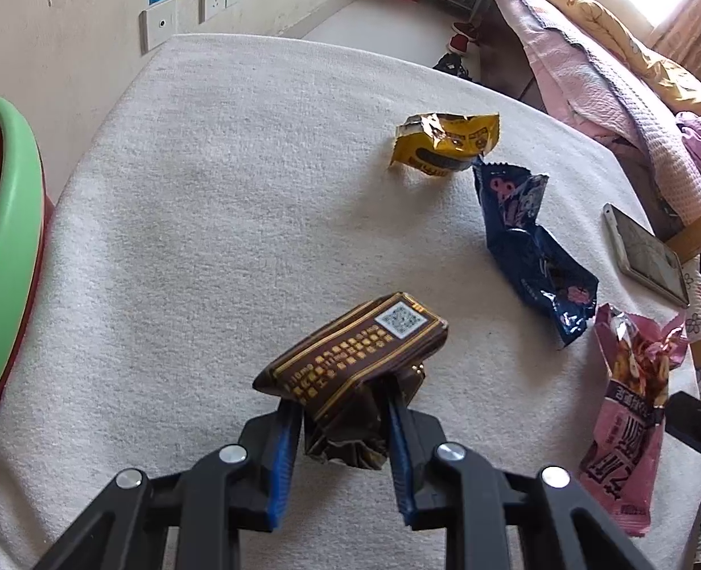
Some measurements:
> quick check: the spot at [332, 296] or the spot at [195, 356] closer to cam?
The spot at [195, 356].
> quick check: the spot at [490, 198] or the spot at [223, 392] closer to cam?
The spot at [223, 392].
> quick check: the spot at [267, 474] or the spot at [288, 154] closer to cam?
The spot at [267, 474].
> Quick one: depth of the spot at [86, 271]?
0.129 metres.
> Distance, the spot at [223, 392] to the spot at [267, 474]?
0.067 metres.
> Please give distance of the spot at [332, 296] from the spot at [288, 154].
0.092 metres.
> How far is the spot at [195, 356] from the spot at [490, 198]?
0.158 metres.
